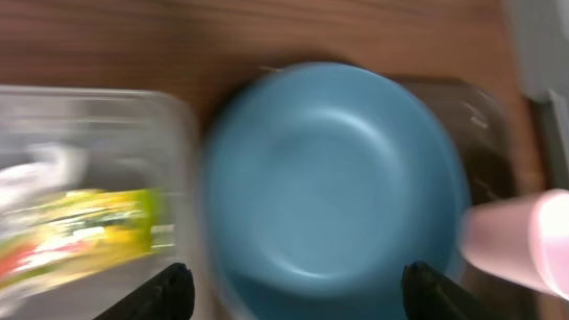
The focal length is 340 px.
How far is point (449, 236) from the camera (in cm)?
26.2
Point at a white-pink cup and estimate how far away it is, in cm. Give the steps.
Pixel: (537, 242)
Endpoints: (527, 286), (560, 190)
Apparent span = sqrt((560 - 527)^2 + (286 - 190)^2) = 102 px
Real span ≈ 7.6 cm
Distance = focal length * real span / apparent span = 340 * 7.6 / 102 = 25.3 cm
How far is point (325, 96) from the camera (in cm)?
27.8
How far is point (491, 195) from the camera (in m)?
0.339
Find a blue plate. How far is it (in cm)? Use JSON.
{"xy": [336, 190], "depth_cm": 28.7}
